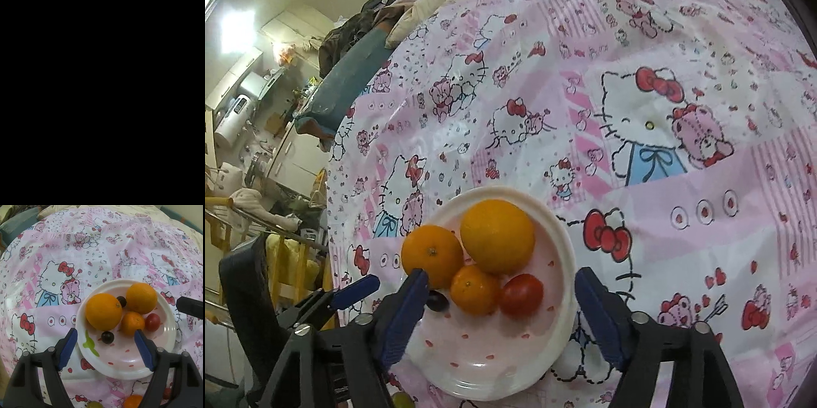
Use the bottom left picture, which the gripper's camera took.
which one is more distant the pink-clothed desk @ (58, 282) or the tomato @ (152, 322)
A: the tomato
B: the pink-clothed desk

B

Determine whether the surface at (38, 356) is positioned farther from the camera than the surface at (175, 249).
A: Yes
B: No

B

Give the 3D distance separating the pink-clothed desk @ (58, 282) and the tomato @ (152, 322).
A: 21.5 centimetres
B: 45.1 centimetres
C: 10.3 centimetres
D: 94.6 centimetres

A

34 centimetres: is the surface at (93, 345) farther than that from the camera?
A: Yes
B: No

B

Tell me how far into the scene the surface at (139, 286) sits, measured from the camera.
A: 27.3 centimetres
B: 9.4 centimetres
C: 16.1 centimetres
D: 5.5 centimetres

C

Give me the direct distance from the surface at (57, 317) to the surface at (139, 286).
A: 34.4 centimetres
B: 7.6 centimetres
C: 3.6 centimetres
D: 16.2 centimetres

D

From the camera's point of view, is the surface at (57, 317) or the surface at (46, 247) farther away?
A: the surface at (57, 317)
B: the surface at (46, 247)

B

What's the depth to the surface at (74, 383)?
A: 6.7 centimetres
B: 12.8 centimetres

B

